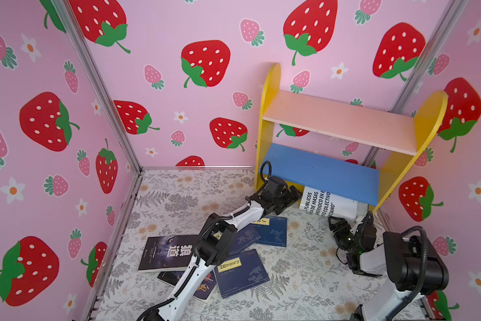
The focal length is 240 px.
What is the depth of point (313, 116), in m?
0.830
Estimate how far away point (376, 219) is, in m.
1.046
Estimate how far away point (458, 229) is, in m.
0.624
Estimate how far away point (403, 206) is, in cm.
99.1
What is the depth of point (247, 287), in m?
0.852
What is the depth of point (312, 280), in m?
0.877
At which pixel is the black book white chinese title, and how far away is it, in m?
(161, 254), 0.916 m
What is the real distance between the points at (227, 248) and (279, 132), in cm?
66.9
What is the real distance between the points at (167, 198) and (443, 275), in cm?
99.5
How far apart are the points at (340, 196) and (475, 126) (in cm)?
44.4
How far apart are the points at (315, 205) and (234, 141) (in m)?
0.484
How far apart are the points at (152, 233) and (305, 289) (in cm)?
64.5
